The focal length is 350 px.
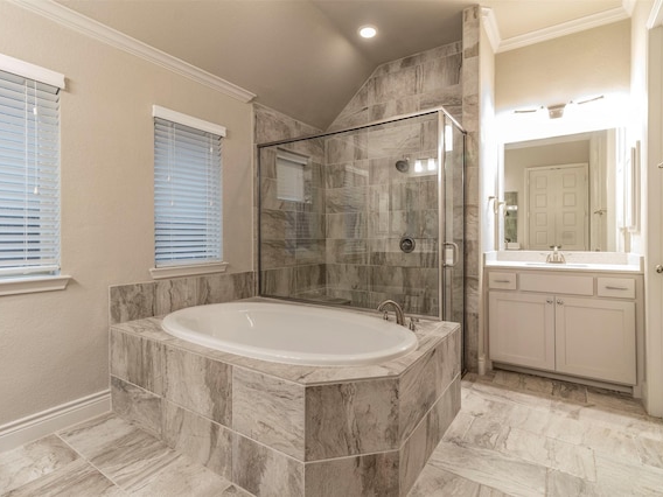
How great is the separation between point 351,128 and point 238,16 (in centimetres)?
109

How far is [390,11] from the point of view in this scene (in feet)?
9.08

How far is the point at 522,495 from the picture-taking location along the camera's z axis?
144 centimetres

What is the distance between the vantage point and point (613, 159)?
9.11ft

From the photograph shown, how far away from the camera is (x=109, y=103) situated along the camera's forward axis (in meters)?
2.16

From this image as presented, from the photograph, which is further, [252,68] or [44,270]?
[252,68]

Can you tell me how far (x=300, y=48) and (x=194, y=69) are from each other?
907 mm

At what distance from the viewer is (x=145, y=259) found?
240cm

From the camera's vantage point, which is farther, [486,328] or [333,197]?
[333,197]

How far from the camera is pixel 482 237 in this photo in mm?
2742

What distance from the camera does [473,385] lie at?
8.35 ft

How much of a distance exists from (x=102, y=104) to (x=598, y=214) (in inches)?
147

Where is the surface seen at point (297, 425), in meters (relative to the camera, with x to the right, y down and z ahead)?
(-0.13, 0.67, 1.32)

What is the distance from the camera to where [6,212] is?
1813 mm

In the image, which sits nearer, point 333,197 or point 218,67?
point 218,67

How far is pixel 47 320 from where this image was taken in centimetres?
193

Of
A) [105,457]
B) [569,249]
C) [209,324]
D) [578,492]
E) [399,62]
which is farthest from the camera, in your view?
[399,62]

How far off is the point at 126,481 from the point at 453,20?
3.75 metres

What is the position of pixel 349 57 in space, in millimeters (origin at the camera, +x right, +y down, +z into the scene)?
(179, -1843, 3336)

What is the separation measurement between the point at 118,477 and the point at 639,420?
111 inches

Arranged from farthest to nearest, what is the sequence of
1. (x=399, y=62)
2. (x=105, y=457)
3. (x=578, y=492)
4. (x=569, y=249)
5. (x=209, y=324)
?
1. (x=399, y=62)
2. (x=569, y=249)
3. (x=209, y=324)
4. (x=105, y=457)
5. (x=578, y=492)

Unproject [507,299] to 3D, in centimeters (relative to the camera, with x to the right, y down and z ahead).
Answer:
(140, 41, 272)

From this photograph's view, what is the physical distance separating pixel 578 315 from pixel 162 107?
3.29 metres
